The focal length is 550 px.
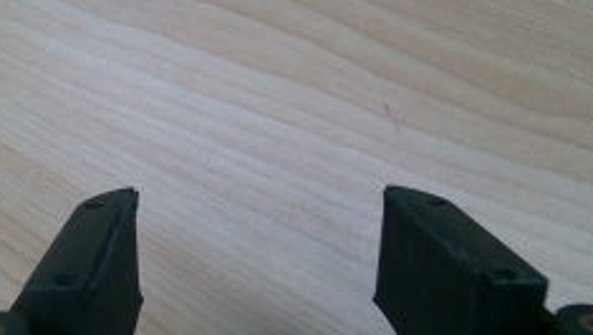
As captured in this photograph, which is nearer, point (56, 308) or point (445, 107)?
point (56, 308)

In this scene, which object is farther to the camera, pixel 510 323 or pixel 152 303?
pixel 152 303

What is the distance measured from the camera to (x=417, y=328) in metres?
0.09

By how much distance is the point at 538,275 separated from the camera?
0.07 m

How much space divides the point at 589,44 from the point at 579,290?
0.09m

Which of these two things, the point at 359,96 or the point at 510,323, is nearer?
the point at 510,323

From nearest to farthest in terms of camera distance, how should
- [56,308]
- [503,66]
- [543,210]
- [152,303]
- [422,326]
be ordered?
[56,308] → [422,326] → [152,303] → [543,210] → [503,66]

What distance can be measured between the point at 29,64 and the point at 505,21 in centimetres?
15.5

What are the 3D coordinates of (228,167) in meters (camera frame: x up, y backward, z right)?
(0.000, -0.155, -0.020)

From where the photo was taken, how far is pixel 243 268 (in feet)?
0.46

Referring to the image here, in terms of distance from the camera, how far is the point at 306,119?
0.544 feet

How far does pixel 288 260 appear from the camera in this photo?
5.65 inches

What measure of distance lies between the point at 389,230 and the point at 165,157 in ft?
0.26

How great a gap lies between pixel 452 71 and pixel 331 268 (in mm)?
77

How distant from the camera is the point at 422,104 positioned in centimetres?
17.3

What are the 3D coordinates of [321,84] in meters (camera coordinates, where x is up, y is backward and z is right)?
(0.025, -0.173, 0.007)

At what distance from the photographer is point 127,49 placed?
172 millimetres

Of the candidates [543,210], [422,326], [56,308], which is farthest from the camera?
[543,210]

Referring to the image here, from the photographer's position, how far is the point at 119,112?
0.525ft

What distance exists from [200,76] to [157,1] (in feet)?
0.12

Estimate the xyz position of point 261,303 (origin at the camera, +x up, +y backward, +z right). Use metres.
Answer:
(-0.034, -0.137, -0.009)

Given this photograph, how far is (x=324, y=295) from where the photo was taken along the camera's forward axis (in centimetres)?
14.0

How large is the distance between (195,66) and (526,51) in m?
0.10
